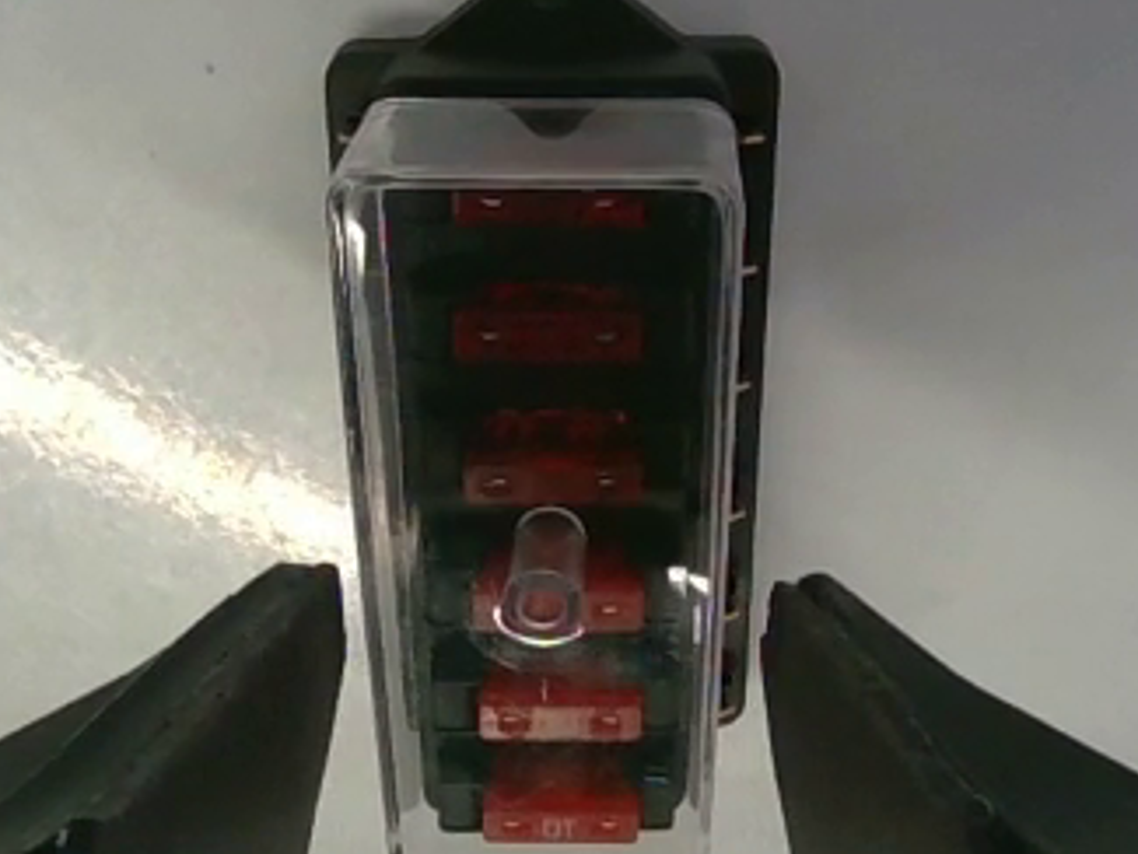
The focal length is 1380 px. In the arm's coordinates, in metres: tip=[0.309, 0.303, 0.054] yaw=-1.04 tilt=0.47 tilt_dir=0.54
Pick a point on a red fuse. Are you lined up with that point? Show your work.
Red fuse: at (554, 792)
Going straight down, the gripper lands at: (525, 599)
Error right in the image ≈ 0.002 m
Error up in the image ≈ -0.028 m
Image right, in the arm's axes = (cos(yaw), sin(yaw)) = (cos(-1.04), sin(-1.04)) = (0.506, -0.862)
Image up, in the arm's axes = (-sin(yaw), cos(yaw)) = (0.862, 0.506)
Move = error right × image right + error up × image up = 0.002 × (0.506, -0.862) + (-0.028) × (0.862, 0.506) = (-0.023, -0.016) m
Goal = tip + move = (0.309, 0.303) + (-0.023, -0.016) = (0.286, 0.287) m
Length of the move = √((-0.023)² + (-0.016)²) = 0.028 m
Lined up (within 0.02 m)? 0.028 ≥ 0.02, so no
